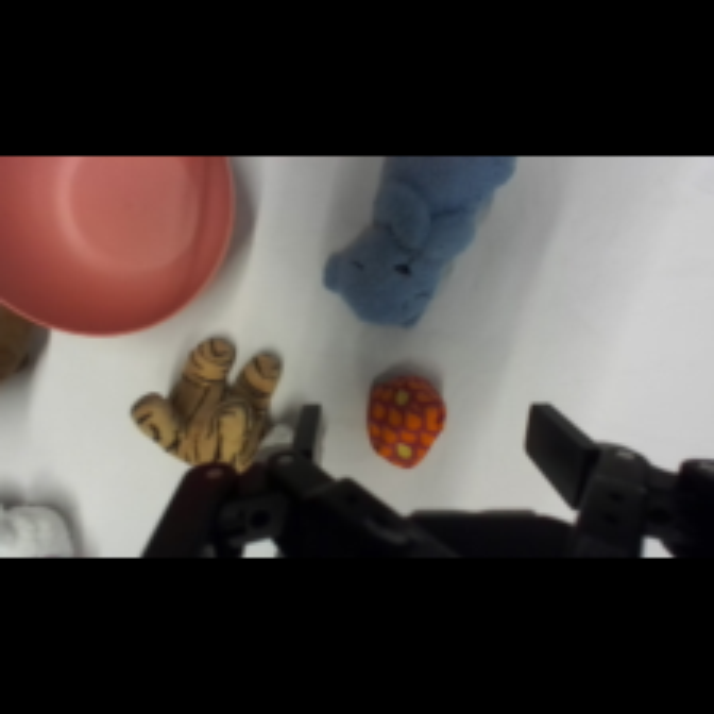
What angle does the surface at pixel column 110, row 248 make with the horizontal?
Approx. 2 deg
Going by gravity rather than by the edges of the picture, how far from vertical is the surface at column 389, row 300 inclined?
Approx. 59 deg
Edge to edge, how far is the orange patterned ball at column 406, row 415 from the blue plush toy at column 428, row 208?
Approx. 4.0 cm
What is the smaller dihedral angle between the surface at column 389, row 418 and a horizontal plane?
Approx. 36 deg
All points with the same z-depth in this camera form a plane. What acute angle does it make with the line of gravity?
Approx. 77 deg
